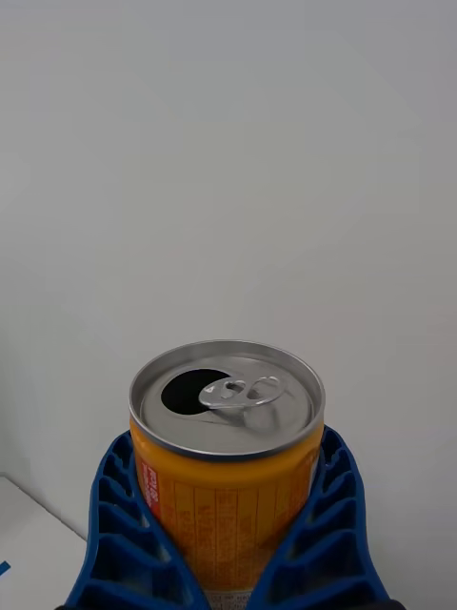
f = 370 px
[request] Find the depth of the surface at (x=316, y=159). I need it in cm. Write numbers in words.
[reply] twenty-two centimetres
[request] Find the depth of the surface at (x=135, y=233). I need it in cm. Write numbers in words.
[reply] twenty-nine centimetres
[request] Find the depth of the surface at (x=213, y=276). I need it in cm. Write numbers in words.
[reply] twenty-seven centimetres
